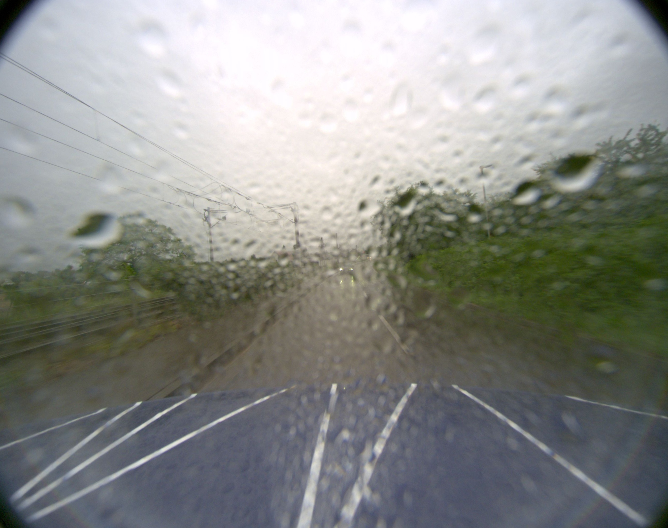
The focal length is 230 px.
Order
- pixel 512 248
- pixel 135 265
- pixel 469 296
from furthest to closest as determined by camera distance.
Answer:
pixel 135 265, pixel 512 248, pixel 469 296

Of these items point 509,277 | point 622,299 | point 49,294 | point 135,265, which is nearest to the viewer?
point 622,299

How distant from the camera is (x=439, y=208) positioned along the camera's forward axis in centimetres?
2335

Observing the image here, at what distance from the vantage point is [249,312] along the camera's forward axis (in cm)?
910

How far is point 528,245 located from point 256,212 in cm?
1594

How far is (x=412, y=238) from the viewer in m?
22.2

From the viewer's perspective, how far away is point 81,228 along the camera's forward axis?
30.3 m

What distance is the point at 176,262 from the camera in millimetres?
34182

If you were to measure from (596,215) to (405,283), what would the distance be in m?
9.96

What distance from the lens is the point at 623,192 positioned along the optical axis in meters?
11.0

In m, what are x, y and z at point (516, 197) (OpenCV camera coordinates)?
(12.45, -4.75, 16.09)

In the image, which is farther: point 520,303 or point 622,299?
point 520,303

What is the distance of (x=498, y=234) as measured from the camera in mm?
17650

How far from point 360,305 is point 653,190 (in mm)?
12935

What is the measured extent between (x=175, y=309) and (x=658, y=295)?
10055mm

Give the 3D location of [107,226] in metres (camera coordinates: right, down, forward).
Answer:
(-29.62, -5.17, 30.52)

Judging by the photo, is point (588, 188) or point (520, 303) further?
point (588, 188)

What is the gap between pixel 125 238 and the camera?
95.0 feet

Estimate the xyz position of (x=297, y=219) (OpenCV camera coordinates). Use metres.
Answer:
(-3.39, -4.21, 20.87)

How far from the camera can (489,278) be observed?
804 centimetres

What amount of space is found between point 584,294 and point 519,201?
42.1 ft

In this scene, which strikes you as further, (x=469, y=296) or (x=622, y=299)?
(x=469, y=296)

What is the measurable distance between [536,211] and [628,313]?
1424 cm
